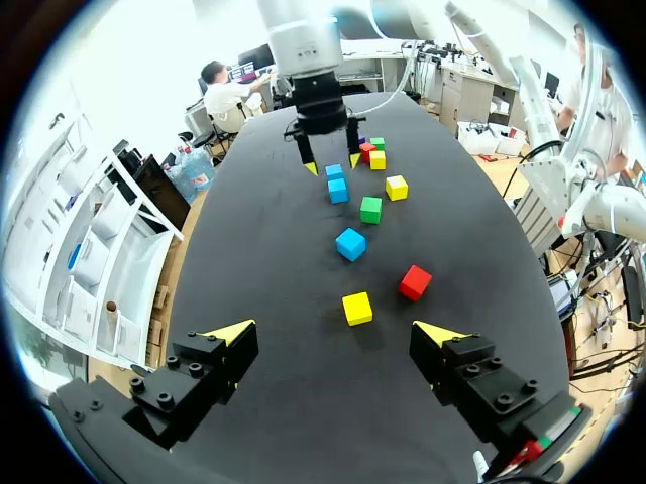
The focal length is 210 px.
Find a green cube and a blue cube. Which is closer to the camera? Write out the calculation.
Green cube: at (370, 206), depth ≈ 32.5 cm
Blue cube: at (350, 242), depth ≈ 29.4 cm
Comparison: 29.4 < 32.5
Answer: blue cube
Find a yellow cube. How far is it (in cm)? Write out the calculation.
Position in the image: (357, 308)
Edges: (345, 311), (370, 305)
Span in the image = √((370 − 345)² + (311 − 305)²) = 26 px
Actual span ≈ 3.0 cm
Depth = focal length × actual span ÷ span in the image = 210 × 3.0 ÷ 26 = 24.2 cm
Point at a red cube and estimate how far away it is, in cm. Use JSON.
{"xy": [416, 281], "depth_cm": 24.8}
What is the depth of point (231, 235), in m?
0.38
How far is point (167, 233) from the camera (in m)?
1.35
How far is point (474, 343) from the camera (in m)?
0.07
